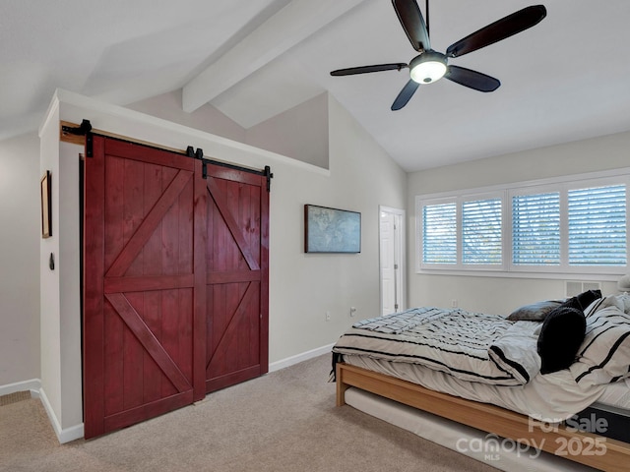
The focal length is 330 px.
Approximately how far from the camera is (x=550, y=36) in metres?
3.04

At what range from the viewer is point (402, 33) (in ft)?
10.9

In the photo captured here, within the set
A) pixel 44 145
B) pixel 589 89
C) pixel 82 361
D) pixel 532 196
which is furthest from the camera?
pixel 532 196

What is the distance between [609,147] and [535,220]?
119 centimetres

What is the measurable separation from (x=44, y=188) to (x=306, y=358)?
3.09m

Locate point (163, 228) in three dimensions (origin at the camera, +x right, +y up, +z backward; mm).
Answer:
(-1239, 61, -2729)

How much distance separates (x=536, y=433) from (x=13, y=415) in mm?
3779

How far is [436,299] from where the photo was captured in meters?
5.57

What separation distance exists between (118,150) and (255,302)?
1.85 metres

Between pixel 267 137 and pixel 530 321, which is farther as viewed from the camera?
pixel 267 137

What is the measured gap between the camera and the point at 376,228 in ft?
17.1

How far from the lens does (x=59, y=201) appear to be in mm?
2309

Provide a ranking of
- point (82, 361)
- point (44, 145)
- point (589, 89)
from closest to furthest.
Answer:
point (82, 361) < point (44, 145) < point (589, 89)

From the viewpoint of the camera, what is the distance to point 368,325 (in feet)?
9.41

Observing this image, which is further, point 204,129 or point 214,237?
point 204,129

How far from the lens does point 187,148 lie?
9.52ft

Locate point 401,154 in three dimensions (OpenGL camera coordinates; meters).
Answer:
(1.43, 1.34, -5.51)

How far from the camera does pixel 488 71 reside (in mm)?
3523

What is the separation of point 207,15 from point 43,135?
173 cm

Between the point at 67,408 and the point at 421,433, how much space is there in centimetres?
246

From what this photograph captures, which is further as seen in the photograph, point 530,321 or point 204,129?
point 204,129

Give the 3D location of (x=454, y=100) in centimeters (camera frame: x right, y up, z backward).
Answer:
(170, 165, -406)

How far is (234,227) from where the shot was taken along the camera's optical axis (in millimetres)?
3260
